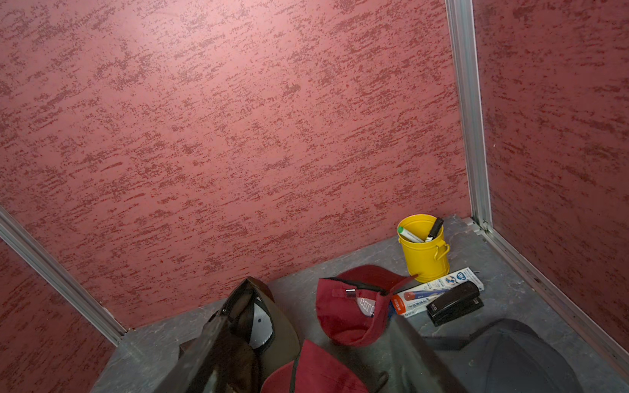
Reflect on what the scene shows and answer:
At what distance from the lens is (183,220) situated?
0.696 m

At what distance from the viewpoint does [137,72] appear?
20.59 inches

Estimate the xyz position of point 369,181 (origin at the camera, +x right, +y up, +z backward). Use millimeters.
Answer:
(142, 37, -668)

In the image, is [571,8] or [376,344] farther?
[376,344]

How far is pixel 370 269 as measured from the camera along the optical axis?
0.661 metres

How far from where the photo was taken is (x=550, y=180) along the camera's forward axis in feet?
1.488

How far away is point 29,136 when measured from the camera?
0.575 meters

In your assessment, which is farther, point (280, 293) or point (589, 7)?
point (280, 293)

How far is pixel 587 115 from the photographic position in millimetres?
351

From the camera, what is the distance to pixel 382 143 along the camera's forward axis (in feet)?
2.050

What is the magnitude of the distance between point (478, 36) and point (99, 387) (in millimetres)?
1228

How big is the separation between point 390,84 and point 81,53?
65.4 centimetres

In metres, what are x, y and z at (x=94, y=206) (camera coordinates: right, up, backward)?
(-0.584, -0.024, -0.665)

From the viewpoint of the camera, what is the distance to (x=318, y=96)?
0.566m

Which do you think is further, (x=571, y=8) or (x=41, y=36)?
(x=41, y=36)

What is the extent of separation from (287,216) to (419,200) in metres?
0.360

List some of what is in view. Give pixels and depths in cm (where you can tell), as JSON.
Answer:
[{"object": "yellow bucket", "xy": [424, 248], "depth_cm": 54.6}, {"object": "dark strap", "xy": [447, 343]}]

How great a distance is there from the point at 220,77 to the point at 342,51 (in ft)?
0.869
